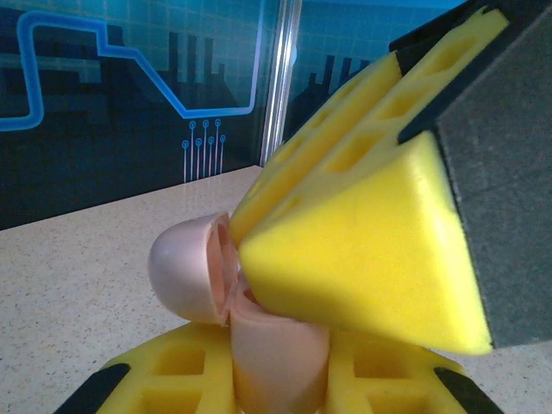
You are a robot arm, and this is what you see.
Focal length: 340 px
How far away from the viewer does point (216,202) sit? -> 66.8cm
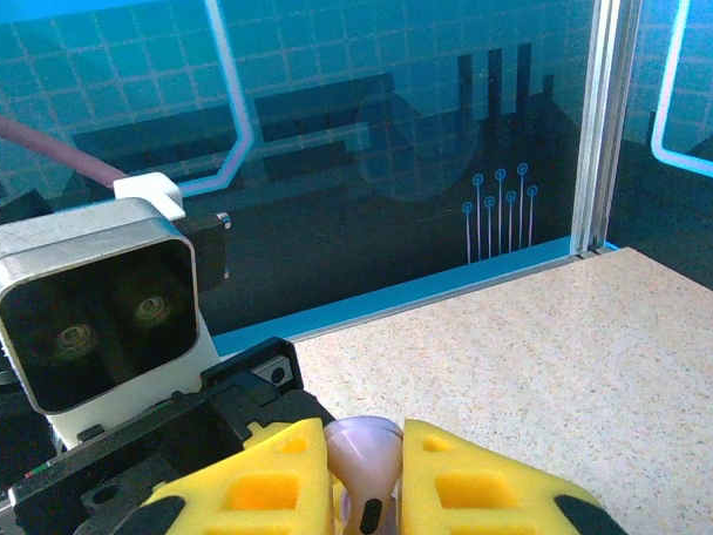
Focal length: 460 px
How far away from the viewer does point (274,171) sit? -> 58.7cm
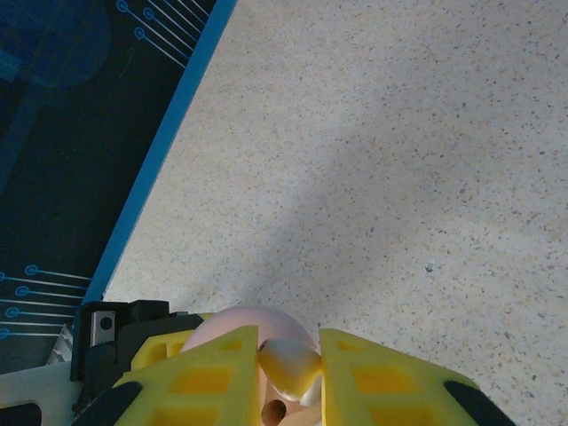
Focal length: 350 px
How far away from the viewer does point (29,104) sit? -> 49.9cm
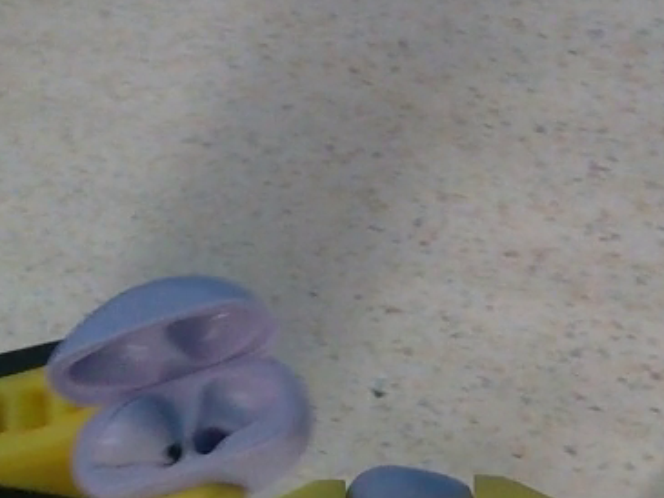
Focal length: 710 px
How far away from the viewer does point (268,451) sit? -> 14.8cm
